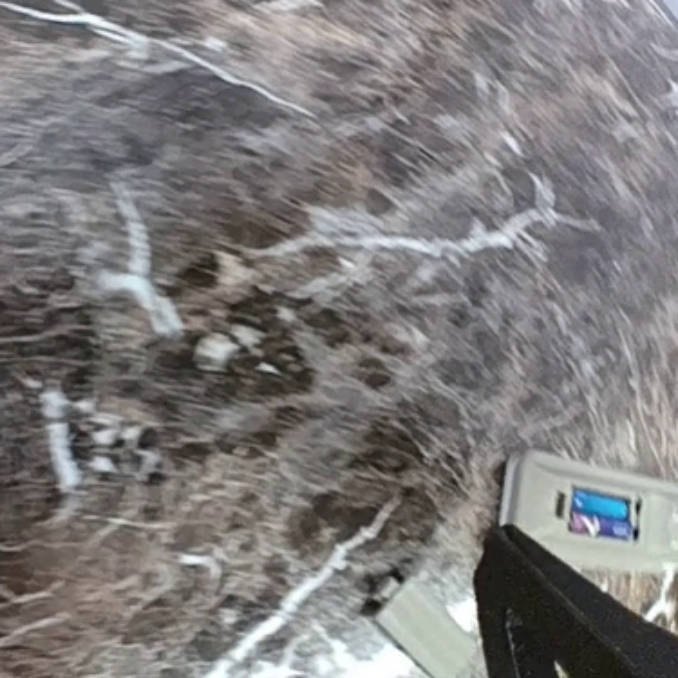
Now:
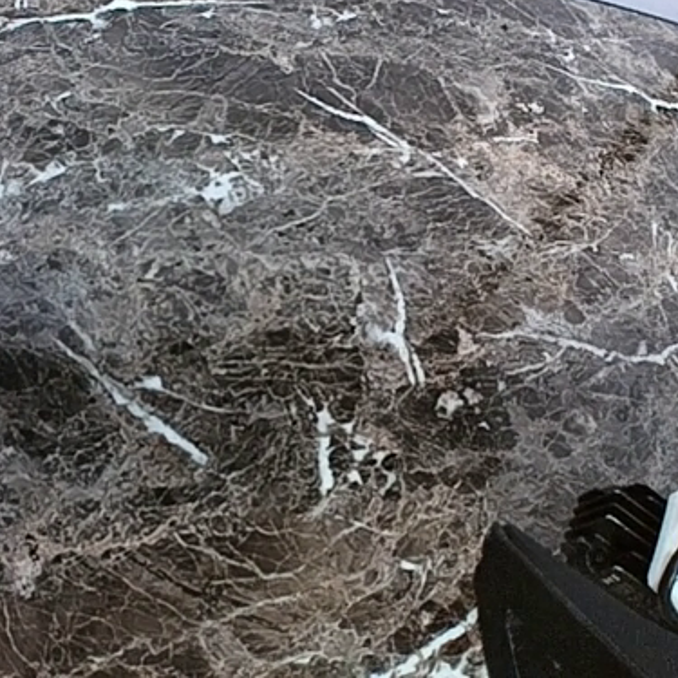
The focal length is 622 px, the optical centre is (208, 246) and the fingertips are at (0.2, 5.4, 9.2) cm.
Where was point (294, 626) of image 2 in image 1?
[65, 651]
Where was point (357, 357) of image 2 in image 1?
[82, 315]
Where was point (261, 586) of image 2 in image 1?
[16, 611]
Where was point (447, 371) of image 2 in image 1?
[210, 310]
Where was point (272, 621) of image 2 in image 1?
[38, 648]
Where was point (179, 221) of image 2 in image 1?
out of view
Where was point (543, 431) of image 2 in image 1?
[353, 361]
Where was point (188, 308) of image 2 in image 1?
out of view
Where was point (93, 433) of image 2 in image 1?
out of view
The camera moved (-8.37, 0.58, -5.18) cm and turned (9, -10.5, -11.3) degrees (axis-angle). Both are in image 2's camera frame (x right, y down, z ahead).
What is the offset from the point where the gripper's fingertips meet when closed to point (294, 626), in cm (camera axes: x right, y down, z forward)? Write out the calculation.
In image 1: (65, 651)
Lens distortion: too large to triangulate
Estimated depth ≈ 22.2 cm
Right of the camera ≈ 3.5 cm
Down from the camera ≈ 15.7 cm
Offset = (right, down, depth) - fingertips = (3.5, 15.7, 22.2) - (0.2, 5.4, 9.2) = (3.3, 10.3, 13.0) cm
Between the fingers? no
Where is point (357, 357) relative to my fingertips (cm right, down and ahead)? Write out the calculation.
In image 1: (82, 315)
Lens distortion: small
With the camera's turn undone = (82, 315) rotated by (-9, 10.5, 11.3) degrees = (175, 398)
Disparity in x = 175 - 357 = -182 px
Pixels from centre = 175 - 208 = -33 px
Depth = (focal length · move right - pixels from centre · move ahead) / disparity = (622 · (-8.37) - (-33) · (-5.18)) / (-182) = (-5206.14 - 170.94) / (-182) = -5377.08 / (-182) = 29.5 cm
Right of the camera ≈ 7.3 cm
Down from the camera ≈ 5.4 cm
Offset = (right, down, depth) - fingertips = (7.3, 5.4, 29.5) - (0.2, 5.4, 9.2) = (7.1, 0.0, 20.3) cm
Between the fingers? no
